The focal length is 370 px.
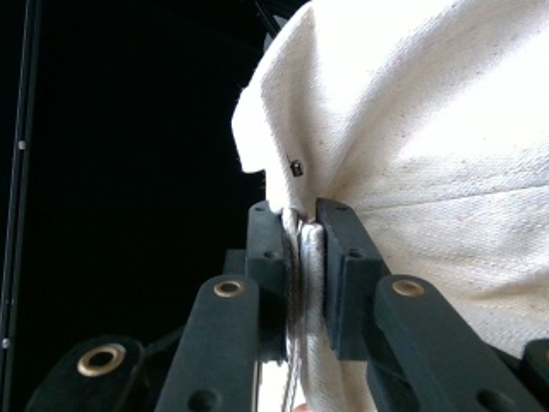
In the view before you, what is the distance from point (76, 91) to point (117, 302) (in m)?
0.650

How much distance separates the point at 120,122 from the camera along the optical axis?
1.154 m

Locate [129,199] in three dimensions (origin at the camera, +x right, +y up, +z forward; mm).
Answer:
(-454, 19, 1156)

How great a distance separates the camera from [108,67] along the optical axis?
1.143 meters

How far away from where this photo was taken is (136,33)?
1.190 meters

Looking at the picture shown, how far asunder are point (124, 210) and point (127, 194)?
4.9 centimetres

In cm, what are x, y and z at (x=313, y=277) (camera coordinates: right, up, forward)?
(0.9, -1.7, 9.1)

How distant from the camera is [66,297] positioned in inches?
41.81

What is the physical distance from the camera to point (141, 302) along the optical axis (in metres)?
1.162

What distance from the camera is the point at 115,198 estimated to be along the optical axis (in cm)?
113.7

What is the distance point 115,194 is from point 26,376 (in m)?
0.561

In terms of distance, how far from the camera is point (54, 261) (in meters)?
1.053

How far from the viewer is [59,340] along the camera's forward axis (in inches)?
41.35

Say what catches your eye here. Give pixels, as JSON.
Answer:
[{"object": "cloth", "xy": [484, 172]}]

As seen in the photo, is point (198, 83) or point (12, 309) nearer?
point (12, 309)

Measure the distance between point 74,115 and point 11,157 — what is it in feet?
0.679

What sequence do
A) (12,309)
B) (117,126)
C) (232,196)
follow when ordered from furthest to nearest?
1. (232,196)
2. (117,126)
3. (12,309)

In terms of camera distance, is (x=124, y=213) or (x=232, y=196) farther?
(x=232, y=196)
